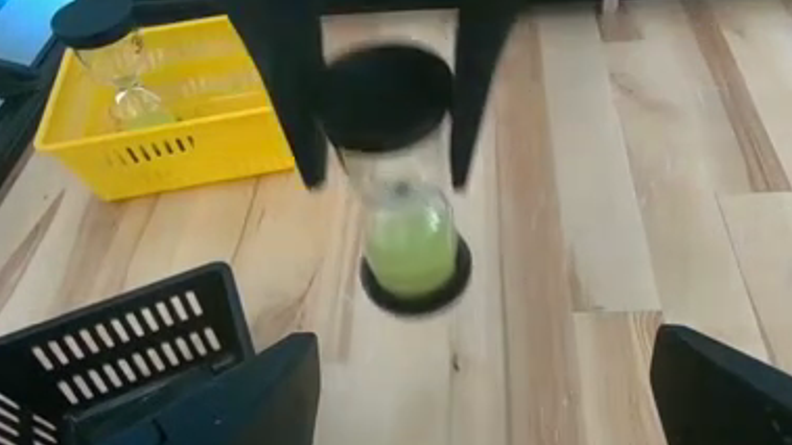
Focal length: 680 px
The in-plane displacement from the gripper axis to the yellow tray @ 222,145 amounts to 13.5 cm to the left and 2.9 cm down.
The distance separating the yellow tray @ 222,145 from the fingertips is 32.6 cm.
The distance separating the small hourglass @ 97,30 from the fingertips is 34.9 cm.
